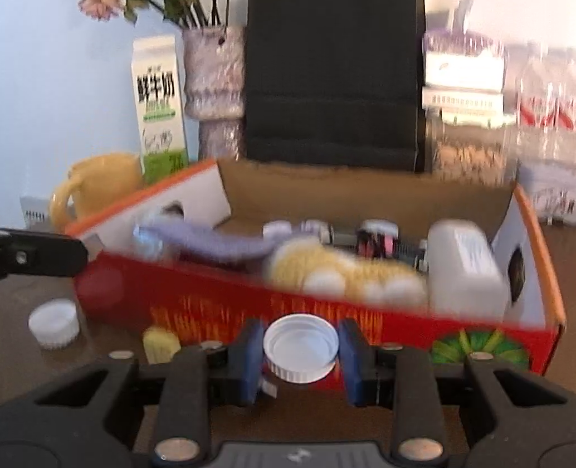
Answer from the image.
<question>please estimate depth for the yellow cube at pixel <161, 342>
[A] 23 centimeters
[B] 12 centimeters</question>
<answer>A</answer>
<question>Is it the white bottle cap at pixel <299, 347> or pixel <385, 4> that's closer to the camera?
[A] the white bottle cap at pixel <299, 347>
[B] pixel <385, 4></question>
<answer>A</answer>
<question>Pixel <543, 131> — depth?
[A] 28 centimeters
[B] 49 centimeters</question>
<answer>B</answer>
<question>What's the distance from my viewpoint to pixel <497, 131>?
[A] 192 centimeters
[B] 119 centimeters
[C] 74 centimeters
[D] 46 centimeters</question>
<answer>D</answer>
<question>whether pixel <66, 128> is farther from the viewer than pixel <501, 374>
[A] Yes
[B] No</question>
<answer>A</answer>
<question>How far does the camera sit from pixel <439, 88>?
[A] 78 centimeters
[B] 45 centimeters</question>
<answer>B</answer>
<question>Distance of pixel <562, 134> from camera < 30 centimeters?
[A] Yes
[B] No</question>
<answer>B</answer>
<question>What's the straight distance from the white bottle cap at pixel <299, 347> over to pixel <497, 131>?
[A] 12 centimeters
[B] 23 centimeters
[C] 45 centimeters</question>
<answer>C</answer>
